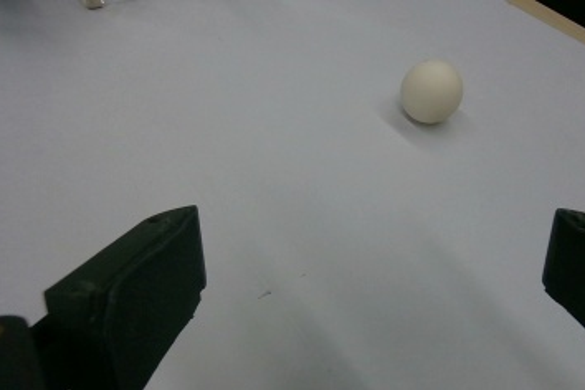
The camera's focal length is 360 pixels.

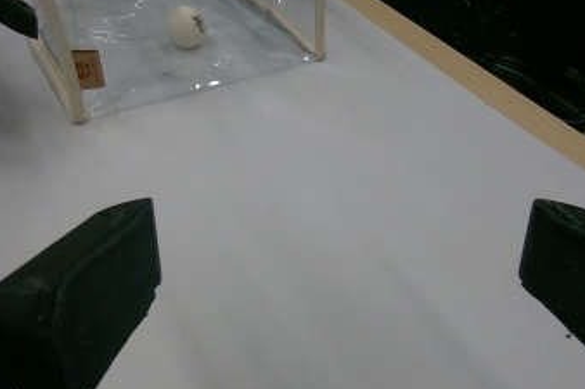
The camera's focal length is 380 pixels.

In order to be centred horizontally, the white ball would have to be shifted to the right.
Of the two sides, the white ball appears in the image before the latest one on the right.
